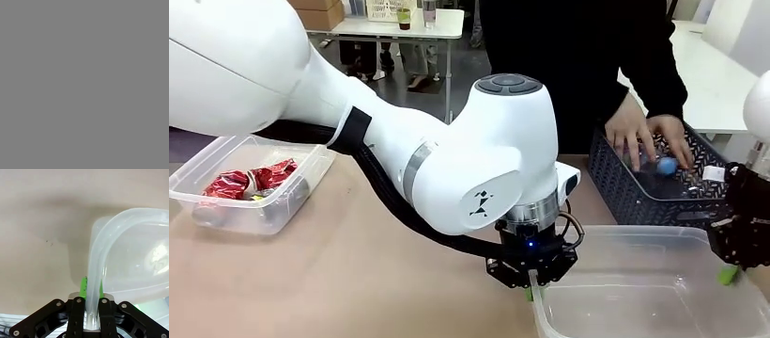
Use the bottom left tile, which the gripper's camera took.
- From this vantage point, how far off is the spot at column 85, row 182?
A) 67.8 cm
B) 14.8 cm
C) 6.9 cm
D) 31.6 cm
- B)
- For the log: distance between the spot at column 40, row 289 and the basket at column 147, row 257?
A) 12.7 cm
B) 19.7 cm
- B)
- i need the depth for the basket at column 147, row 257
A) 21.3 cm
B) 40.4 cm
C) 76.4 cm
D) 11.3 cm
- A)
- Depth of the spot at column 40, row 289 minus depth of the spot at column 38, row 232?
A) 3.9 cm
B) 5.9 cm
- A)
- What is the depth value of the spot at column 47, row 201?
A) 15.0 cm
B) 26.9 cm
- A)
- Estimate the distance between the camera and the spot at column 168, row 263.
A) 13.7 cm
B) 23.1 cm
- B)
